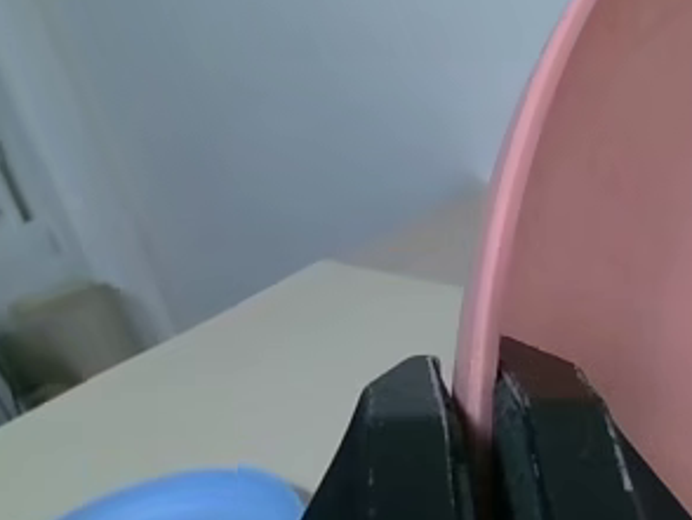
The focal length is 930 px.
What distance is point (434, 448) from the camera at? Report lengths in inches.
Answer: ~2.8 inches
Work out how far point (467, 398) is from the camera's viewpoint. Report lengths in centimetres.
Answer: ~8.2 centimetres
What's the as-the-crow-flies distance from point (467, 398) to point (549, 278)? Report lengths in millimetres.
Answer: ~31 millimetres
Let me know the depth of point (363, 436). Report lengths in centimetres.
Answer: ~7.3 centimetres
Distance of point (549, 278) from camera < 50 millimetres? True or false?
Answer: false
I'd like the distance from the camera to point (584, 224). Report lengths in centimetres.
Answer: ~11.2 centimetres
